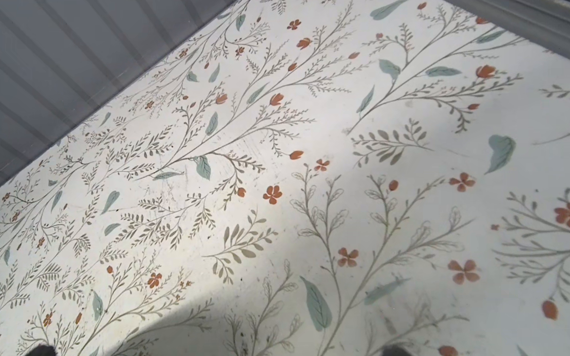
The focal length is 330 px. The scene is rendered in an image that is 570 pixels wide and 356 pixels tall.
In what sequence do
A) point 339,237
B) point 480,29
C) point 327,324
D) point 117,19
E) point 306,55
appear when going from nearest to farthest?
point 327,324
point 339,237
point 480,29
point 306,55
point 117,19

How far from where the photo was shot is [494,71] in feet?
0.887

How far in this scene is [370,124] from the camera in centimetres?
28.5

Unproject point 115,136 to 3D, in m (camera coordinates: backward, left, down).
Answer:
(-0.428, 0.241, -0.056)

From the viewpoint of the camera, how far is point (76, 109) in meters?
0.516

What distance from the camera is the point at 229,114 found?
35.8 centimetres

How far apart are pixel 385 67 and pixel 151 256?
10.49 inches

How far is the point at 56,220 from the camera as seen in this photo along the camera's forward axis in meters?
0.380

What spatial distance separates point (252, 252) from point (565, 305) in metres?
0.174

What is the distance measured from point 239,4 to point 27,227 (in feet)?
1.395

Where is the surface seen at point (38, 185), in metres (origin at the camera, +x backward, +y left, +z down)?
(-0.443, 0.381, 0.010)

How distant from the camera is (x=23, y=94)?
46.2 centimetres

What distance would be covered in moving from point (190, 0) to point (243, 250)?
1.326ft

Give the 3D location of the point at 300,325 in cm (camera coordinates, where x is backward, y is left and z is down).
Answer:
(-22.1, -0.8, 9.0)

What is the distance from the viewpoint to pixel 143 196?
0.341 metres

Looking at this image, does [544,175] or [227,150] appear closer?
[544,175]

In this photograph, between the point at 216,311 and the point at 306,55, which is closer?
the point at 216,311

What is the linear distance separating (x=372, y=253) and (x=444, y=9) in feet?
0.718

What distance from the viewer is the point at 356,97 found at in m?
0.305

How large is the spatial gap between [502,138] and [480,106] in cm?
2.9

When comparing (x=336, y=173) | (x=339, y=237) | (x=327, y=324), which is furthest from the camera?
(x=336, y=173)

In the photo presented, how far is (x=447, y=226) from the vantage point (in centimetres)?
22.6
